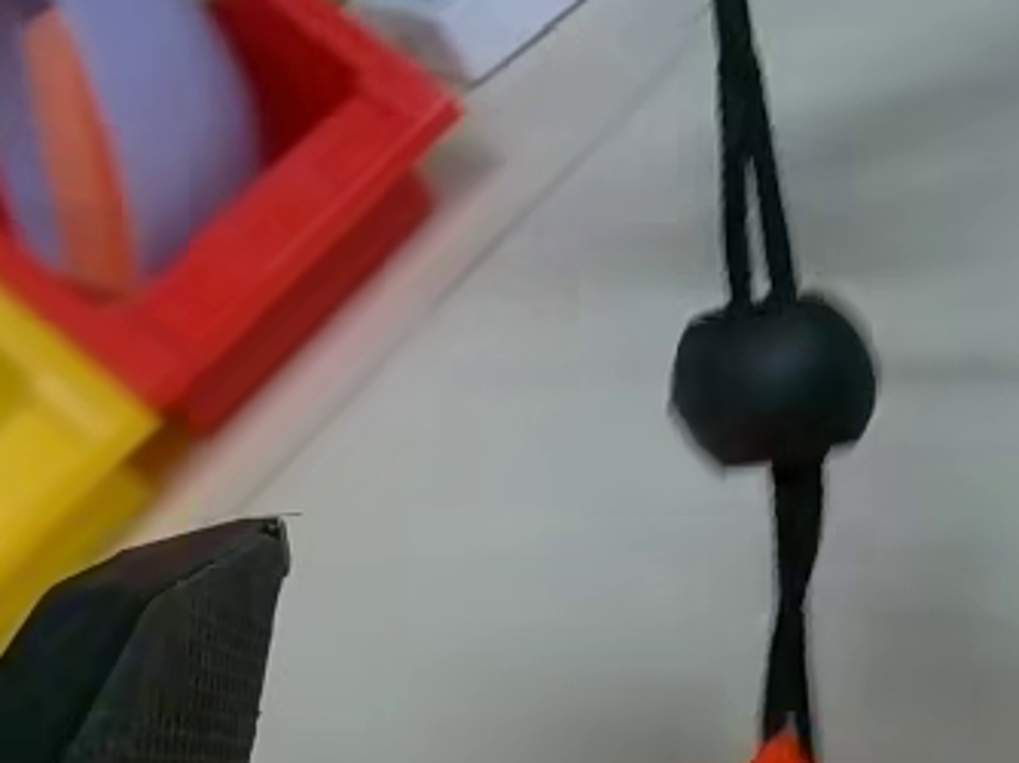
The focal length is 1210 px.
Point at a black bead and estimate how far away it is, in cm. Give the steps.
Location: (773, 373)
Edge pixels: (672, 397), (874, 368)
Size in pixels = sqrt((874 - 672)^2 + (397 - 368)^2) = 204 px
Physical size ≈ 1.9 cm
Depth = focal length * physical size / size in pixels = 1210 * 1.9 / 204 = 11.3 cm
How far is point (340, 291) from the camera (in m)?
0.343
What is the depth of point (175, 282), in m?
0.309
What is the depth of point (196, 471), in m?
0.321
